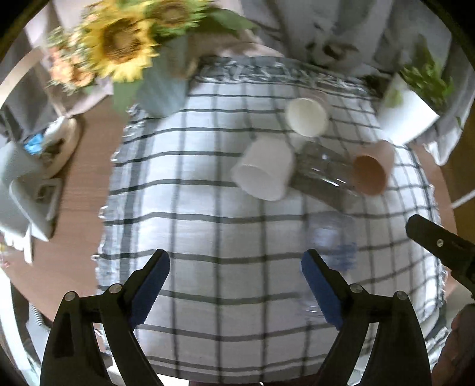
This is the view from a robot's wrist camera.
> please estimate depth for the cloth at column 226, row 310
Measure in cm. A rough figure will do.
20 cm
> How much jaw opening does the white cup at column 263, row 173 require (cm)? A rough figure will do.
7 cm
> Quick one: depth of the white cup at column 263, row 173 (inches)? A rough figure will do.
8 in
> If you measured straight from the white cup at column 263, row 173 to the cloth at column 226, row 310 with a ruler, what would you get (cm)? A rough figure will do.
17 cm
